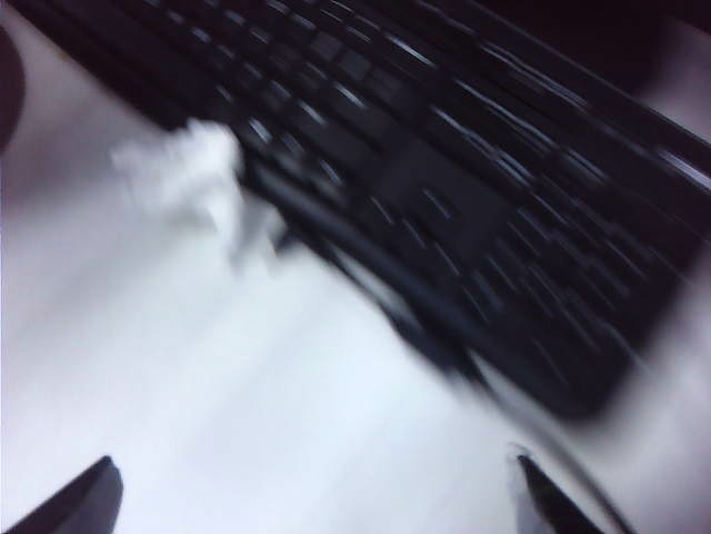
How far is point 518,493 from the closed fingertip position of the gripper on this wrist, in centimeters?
3.7

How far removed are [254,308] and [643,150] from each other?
20.7 cm

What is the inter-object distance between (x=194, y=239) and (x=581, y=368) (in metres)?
0.20

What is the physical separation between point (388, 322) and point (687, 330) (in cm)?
14.5

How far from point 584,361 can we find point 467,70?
0.509ft

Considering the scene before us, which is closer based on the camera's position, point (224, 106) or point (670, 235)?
point (670, 235)

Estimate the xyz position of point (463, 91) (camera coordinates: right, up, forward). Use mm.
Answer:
(53, 90, 262)

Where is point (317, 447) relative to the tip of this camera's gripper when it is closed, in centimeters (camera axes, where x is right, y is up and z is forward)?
(-1.2, -4.7, 13.8)

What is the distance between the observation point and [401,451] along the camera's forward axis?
0.763 feet

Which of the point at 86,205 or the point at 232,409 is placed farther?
the point at 86,205

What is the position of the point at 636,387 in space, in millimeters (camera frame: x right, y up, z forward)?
(119, -53, 221)

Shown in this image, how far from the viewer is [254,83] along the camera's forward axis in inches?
10.75

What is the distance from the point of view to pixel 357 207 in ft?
0.83

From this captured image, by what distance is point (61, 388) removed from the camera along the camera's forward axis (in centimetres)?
24.6

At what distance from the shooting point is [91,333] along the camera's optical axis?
10.03 inches

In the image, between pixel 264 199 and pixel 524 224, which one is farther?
pixel 264 199

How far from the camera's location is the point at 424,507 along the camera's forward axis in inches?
8.81

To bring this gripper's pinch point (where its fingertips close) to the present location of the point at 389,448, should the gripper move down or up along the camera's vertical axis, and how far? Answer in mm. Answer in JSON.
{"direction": "down", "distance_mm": 47}

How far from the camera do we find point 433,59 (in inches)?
10.52

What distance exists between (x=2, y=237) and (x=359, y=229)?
0.19 meters

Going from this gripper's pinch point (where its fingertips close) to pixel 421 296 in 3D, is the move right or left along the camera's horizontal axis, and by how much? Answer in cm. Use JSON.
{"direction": "right", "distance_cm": 3.7}

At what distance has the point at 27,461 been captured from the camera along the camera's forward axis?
234 mm

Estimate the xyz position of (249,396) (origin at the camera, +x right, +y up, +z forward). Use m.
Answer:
(-0.054, -0.063, 0.243)

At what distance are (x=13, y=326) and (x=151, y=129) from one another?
12.8 cm

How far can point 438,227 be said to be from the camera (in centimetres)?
24.6
